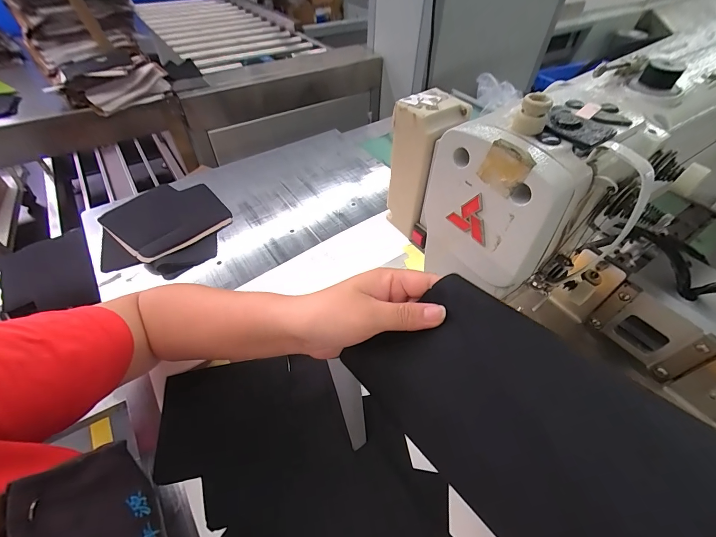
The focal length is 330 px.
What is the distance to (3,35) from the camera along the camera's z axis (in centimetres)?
84.1

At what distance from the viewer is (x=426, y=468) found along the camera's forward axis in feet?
1.027

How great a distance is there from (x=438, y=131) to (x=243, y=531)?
0.371 meters

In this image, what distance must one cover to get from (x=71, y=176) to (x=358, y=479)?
204.1cm

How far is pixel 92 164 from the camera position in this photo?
172.2 cm

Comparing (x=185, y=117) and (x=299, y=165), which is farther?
(x=185, y=117)

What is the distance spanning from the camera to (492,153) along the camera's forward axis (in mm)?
210

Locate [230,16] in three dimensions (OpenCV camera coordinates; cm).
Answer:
(-56.1, -110.4, 144.1)

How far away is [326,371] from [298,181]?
374 millimetres

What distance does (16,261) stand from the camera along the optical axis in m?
0.829

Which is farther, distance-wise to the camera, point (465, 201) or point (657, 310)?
point (657, 310)

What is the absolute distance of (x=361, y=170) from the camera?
25.02 inches

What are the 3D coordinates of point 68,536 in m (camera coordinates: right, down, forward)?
(-0.165, 0.153, 0.188)

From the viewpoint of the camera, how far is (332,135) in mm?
717

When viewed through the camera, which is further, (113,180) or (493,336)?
(113,180)

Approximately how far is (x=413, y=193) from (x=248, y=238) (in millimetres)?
310

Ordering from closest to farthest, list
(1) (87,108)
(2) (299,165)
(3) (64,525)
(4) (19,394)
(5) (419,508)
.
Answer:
(3) (64,525)
(4) (19,394)
(5) (419,508)
(2) (299,165)
(1) (87,108)

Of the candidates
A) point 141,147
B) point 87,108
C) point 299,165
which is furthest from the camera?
point 141,147

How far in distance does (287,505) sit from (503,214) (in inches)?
12.12

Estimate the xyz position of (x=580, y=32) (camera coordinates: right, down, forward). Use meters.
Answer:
(0.979, -1.040, 1.448)

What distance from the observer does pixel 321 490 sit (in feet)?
0.999

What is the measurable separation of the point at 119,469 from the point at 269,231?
0.355m

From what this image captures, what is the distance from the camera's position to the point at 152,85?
825 millimetres
